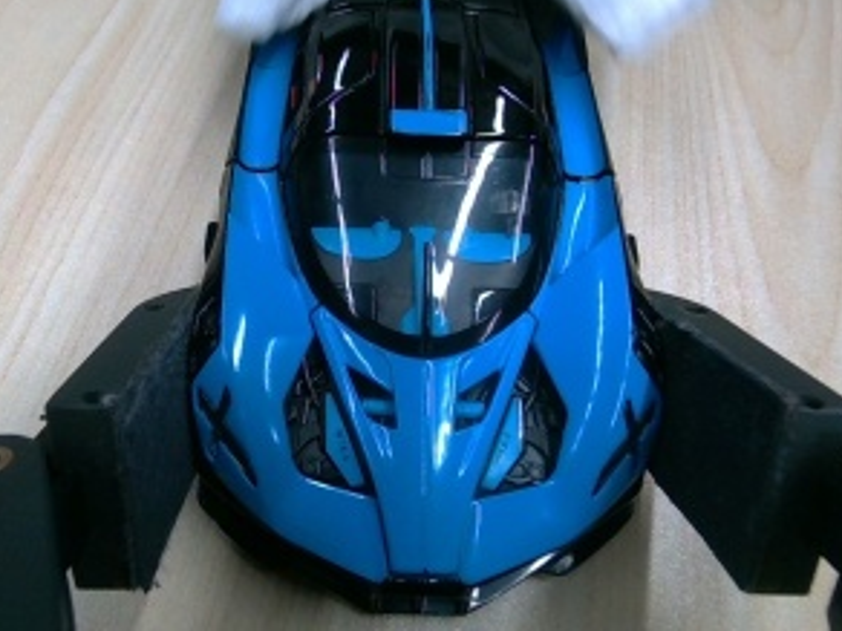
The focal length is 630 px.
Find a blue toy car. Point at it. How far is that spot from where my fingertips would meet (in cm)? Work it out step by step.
Where the fingertips would meet: pixel (413, 327), depth ≈ 11.4 cm
Blue toy car: pixel (425, 401), depth ≈ 7.5 cm
Forward = object depth − fingertip depth = 7.5 − 11.4 = -3.9 cm
Right of the fingertips ≈ -0.2 cm
Down from the fingertips ≈ 0.6 cm
Straight-line distance = √(forward² + right² + down²) = √((-3.9)² + (-0.2)² + 0.6²) = 4.0 cm
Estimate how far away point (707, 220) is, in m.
0.127
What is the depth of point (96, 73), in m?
0.143
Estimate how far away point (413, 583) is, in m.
0.071
